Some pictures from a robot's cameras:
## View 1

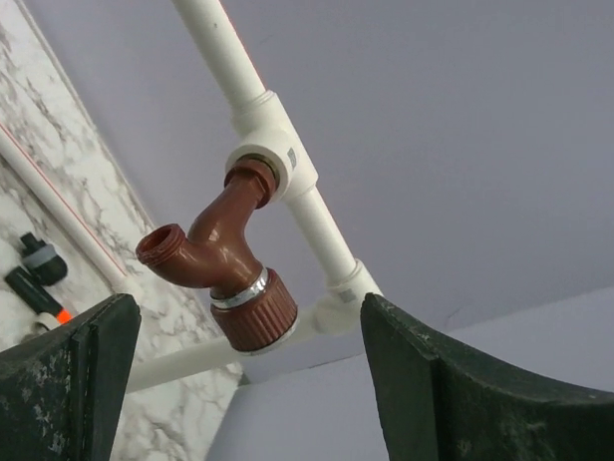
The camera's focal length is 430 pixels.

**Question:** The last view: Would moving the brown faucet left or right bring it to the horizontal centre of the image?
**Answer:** right

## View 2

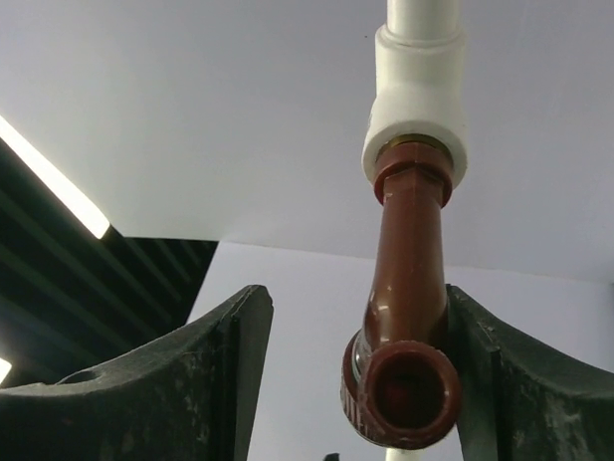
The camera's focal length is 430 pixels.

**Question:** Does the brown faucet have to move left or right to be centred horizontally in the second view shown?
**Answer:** left

